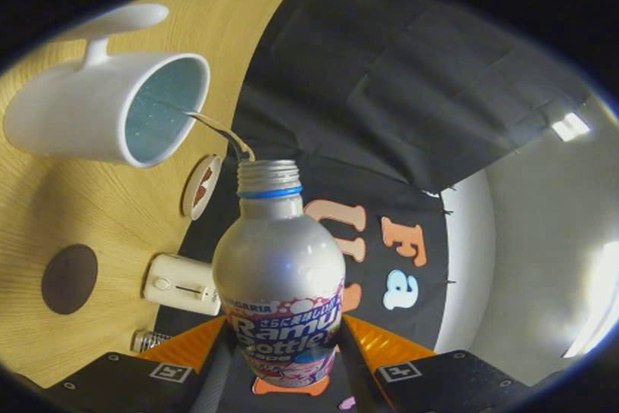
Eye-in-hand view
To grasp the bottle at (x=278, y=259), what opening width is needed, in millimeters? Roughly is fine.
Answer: Around 59 mm.
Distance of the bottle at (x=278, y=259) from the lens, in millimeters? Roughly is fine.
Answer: Around 96 mm.
